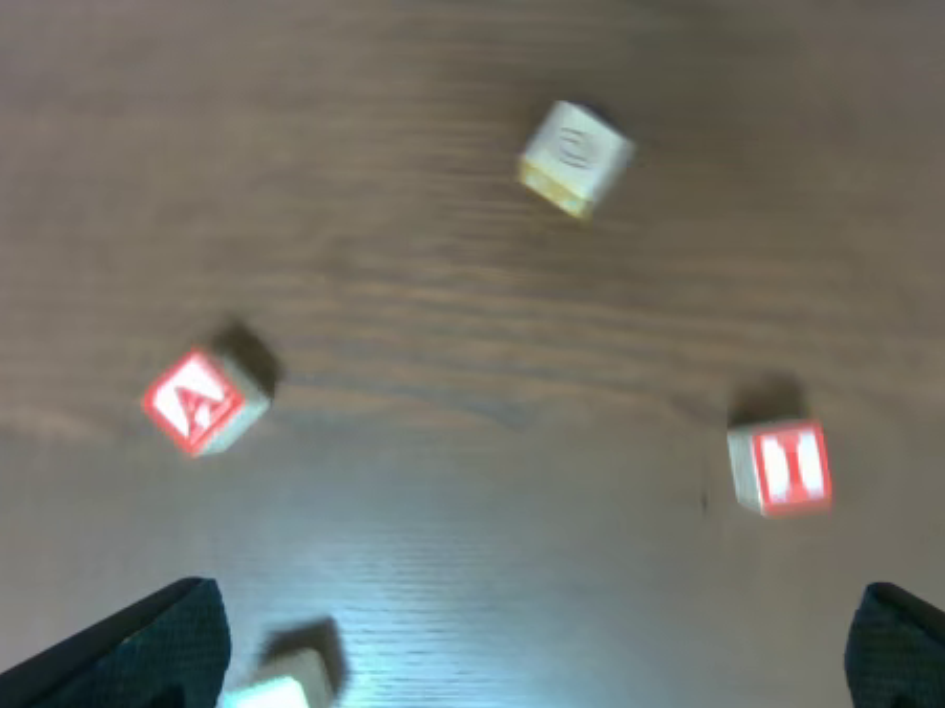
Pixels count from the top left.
Input: If this photo were printed on thin paper and viewed through the back against a light, would the block near (575, 158) appear to the left or right of the red cube near (206, 401)?
Output: left
Input: Seen from the reverse side of a transparent slide of this photo, which side of the block near (575, 158) is the red cube near (206, 401) on: left or right?
Output: right
Input: If the gripper ignored the item closer to the image's bottom edge, which of the block near (575, 158) or the red cube near (206, 401) would it pick?
Output: the block
